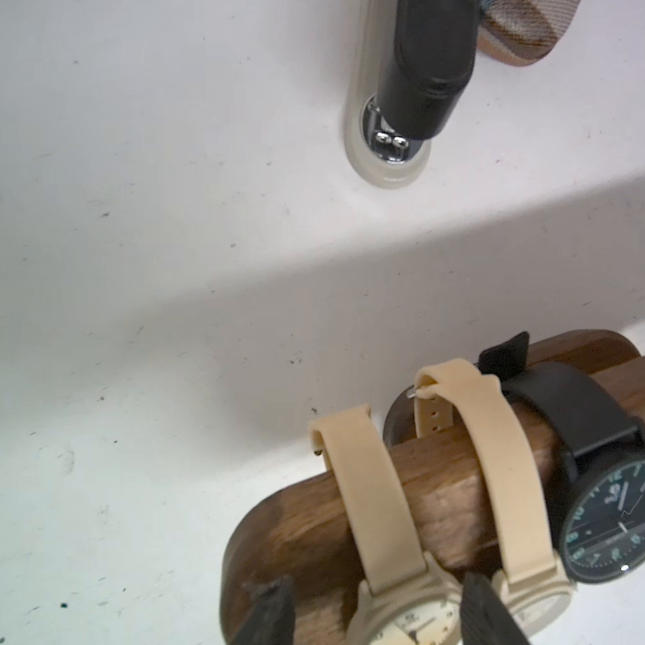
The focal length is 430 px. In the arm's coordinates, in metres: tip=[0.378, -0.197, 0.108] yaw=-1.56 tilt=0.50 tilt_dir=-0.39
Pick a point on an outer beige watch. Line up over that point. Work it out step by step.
Outer beige watch: pixel (405, 635)
Spot straight below the gripper: (378, 590)
Error right in the image ≈ 0.007 m
Error up in the image ≈ -0.013 m
Image right, in the arm's axes = (cos(yaw), sin(yaw)) = (cos(-1.56), sin(-1.56)) = (0.011, -1.000)
Image up, in the arm's axes = (-sin(yaw), cos(yaw)) = (1.000, 0.011)
Move = error right * image right + error up * image up = 0.007 * (0.011, -1.000) + (-0.013) * (1.000, 0.011) = (-0.013, -0.007) m
Target = tip + move = (0.378, -0.197) + (-0.013, -0.007) = (0.365, -0.204) m
Length of the move = sqrt((-0.013)^2 + (-0.007)^2) = 0.015 m
Lined up already (within 0.02 m)? 0.015 < 0.02, so yes
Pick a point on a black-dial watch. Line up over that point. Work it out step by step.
Black-dial watch: pixel (616, 522)
Spot straight below the gripper: (378, 590)
Error right in the image ≈ 0.066 m
Error up in the image ≈ 0.007 m
Image right, in the arm's axes = (cos(yaw), sin(yaw)) = (cos(-1.56), sin(-1.56)) = (0.011, -1.000)
Image up, in the arm's axes = (-sin(yaw), cos(yaw)) = (1.000, 0.011)
Move = error right * image right + error up * image up = 0.066 * (0.011, -1.000) + 0.007 * (1.000, 0.011) = (0.008, -0.066) m
Target = tip + move = (0.378, -0.197) + (0.008, -0.066) = (0.386, -0.263) m
Length of the move = sqrt(0.008^2 + (-0.066)^2) = 0.066 m
Lined up already (within 0.02 m)? 0.066 >= 0.02, so no
